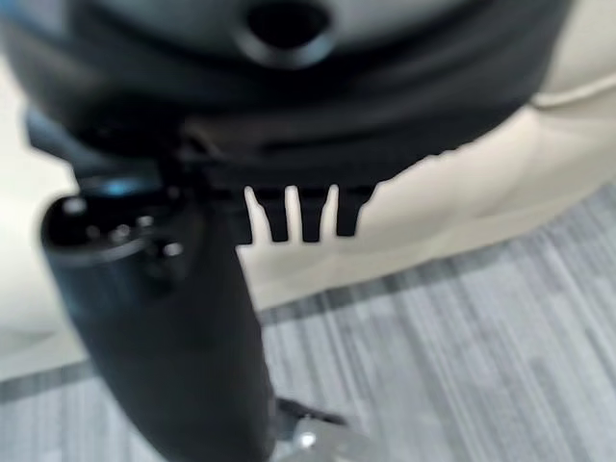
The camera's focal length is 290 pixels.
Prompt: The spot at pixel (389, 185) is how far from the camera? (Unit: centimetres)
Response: Roughly 28.5 cm.

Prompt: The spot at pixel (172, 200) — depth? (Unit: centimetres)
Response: Roughly 6.6 cm.

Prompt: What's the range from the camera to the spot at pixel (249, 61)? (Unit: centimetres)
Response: Roughly 4.5 cm.

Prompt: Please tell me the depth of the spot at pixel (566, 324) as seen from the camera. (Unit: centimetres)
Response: Roughly 62.8 cm.

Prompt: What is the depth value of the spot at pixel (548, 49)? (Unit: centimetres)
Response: Roughly 5.4 cm.

